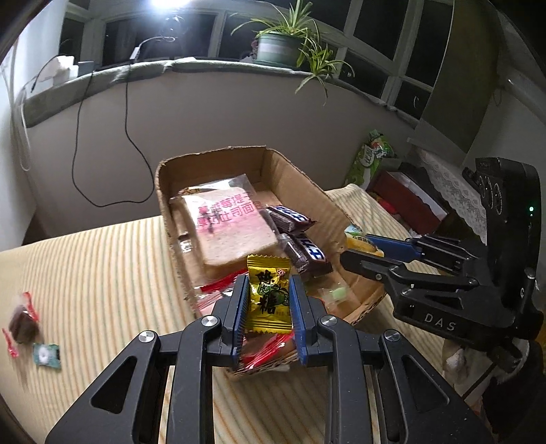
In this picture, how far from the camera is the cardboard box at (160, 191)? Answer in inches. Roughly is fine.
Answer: Maybe 8 inches.
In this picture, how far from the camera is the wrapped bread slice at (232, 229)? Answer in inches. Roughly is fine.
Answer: Maybe 8 inches.
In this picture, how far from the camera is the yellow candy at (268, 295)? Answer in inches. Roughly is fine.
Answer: Maybe 5 inches.
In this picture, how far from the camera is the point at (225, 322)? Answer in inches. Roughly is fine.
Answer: Maybe 3 inches.
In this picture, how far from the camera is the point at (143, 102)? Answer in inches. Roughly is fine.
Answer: Maybe 14 inches.
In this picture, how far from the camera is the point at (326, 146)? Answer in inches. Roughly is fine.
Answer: Maybe 28 inches.
